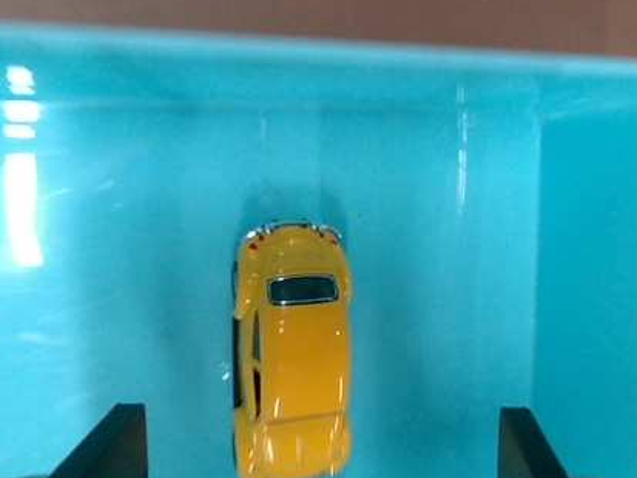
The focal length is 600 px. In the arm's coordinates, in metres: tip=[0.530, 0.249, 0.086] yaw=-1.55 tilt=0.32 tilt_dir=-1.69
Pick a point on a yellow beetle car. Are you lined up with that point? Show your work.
Yellow beetle car: pixel (290, 275)
Where the gripper would land: (289, 353)
Offset right in the picture ≈ 0.003 m
Offset up in the picture ≈ 0.027 m
Picture right, in the arm's axes = (cos(yaw), sin(yaw)) = (cos(-1.55), sin(-1.55)) = (0.021, -1.000)
Picture up, in the arm's axes = (-sin(yaw), cos(yaw)) = (1.000, 0.021)
Move = offset right * picture right + offset up * picture up = 0.003 * (0.021, -1.000) + 0.027 * (1.000, 0.021) = (0.027, -0.002) m
New position = tip + move = (0.530, 0.249) + (0.027, -0.002) = (0.557, 0.247) m
Length of the move = sqrt(0.027^2 + (-0.002)^2) = 0.027 m
Lined up (within 0.02 m)? 0.027 >= 0.02, so no
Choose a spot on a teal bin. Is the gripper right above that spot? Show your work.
Teal bin: pixel (534, 208)
Where the gripper would land: (289, 353)
Offset right in the picture ≈ 0.129 m
Offset up in the picture ≈ 0.036 m
Picture right, in the arm's axes = (cos(yaw), sin(yaw)) = (cos(-1.55), sin(-1.55)) = (0.021, -1.000)
Picture up, in the arm's axes = (-sin(yaw), cos(yaw)) = (1.000, 0.021)
Move = offset right * picture right + offset up * picture up = 0.129 * (0.021, -1.000) + 0.036 * (1.000, 0.021) = (0.039, -0.128) m
New position = tip + move = (0.530, 0.249) + (0.039, -0.128) = (0.569, 0.121) m
Length of the move = sqrt(0.039^2 + (-0.128)^2) = 0.134 m
Lined up (within 0.02 m)? 0.134 >= 0.02, so no
